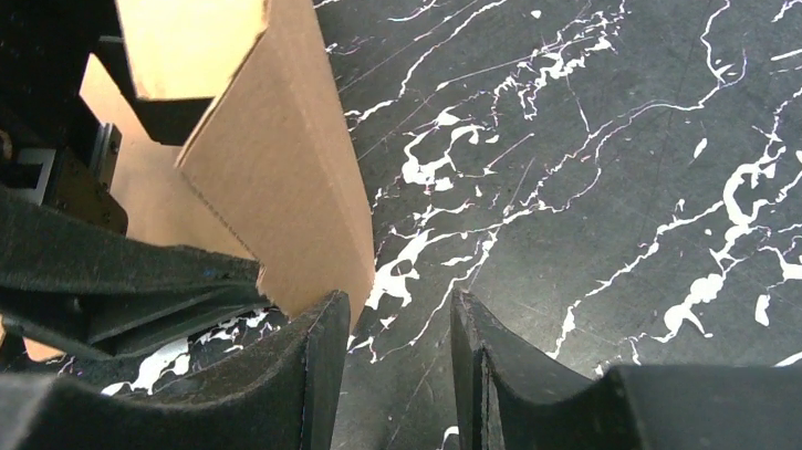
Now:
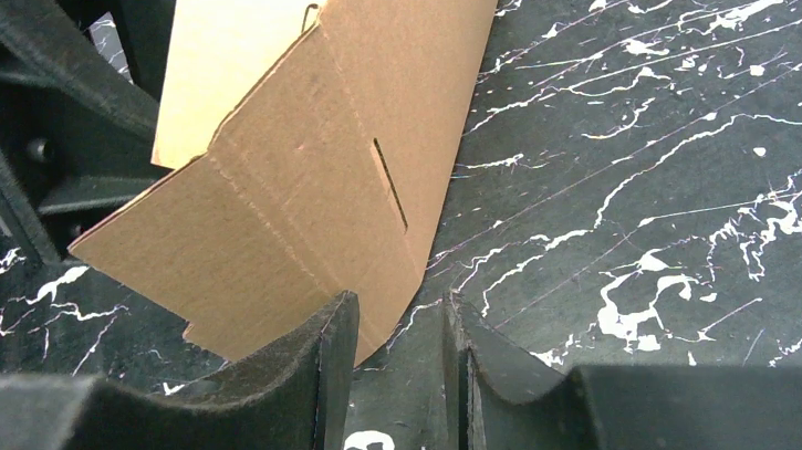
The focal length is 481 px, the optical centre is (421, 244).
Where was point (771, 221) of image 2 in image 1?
[543, 70]
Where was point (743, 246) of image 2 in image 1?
[521, 93]
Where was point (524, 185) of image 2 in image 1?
[339, 70]
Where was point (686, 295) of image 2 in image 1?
[474, 141]
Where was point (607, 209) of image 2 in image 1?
[410, 80]
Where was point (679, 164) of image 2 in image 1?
[471, 33]
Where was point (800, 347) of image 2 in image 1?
[561, 166]
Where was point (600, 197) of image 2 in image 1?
[403, 70]
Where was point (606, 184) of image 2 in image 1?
[409, 58]
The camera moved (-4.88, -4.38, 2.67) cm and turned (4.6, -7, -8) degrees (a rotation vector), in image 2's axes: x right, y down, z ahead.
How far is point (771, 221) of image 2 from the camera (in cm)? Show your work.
Same point in image 1: (543, 70)
Lens distortion: small
With the camera's turn undone = (543, 70) rotated by (-4.6, 7, 8) degrees = (625, 129)
Disparity in x = 625 - 771 = -146 px
Pixels from centre = 625 - 421 = 204 px
Depth = (focal length * move right - pixels from centre * move ahead) / disparity = (481 * (-4.88) - 204 * 2.67) / (-146) = (-2347.28 - 544.68) / (-146) = -2891.96 / (-146) = 19.8 cm
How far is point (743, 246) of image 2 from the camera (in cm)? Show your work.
Same point in image 1: (521, 93)
Lens distortion: small
With the camera's turn undone = (521, 93) rotated by (-4.6, 7, 8) degrees = (599, 149)
Disparity in x = 599 - 743 = -144 px
Pixels from centre = 599 - 421 = 178 px
Depth = (focal length * move right - pixels from centre * move ahead) / disparity = (481 * (-4.88) - 178 * 2.67) / (-144) = (-2347.28 - 475.26) / (-144) = -2822.54 / (-144) = 19.6 cm
